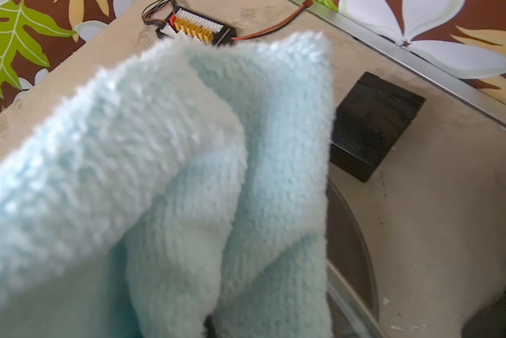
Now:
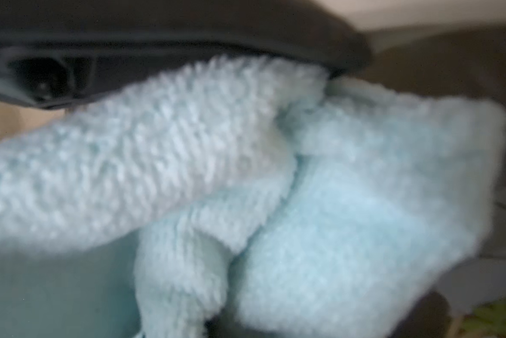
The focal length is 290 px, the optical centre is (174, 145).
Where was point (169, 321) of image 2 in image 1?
moved
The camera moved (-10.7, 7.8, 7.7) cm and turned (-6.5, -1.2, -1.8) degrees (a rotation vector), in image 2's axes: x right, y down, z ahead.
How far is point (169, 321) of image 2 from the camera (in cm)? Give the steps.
Match in image 1: it moved, so can't triangulate
Depth by eye ≈ 6.6 cm
